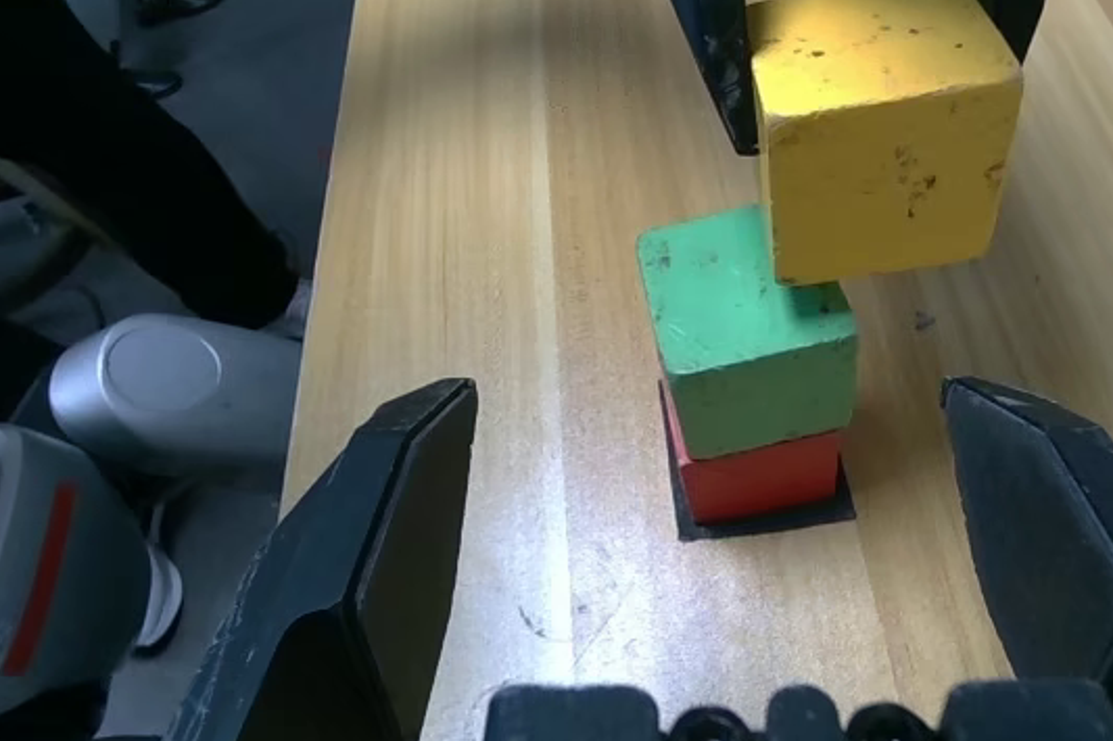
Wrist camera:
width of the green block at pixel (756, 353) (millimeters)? About 40 mm
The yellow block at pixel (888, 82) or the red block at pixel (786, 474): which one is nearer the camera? The yellow block
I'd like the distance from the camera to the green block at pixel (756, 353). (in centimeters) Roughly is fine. About 17 cm
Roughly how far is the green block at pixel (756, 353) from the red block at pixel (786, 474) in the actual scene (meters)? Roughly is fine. About 0.05 m
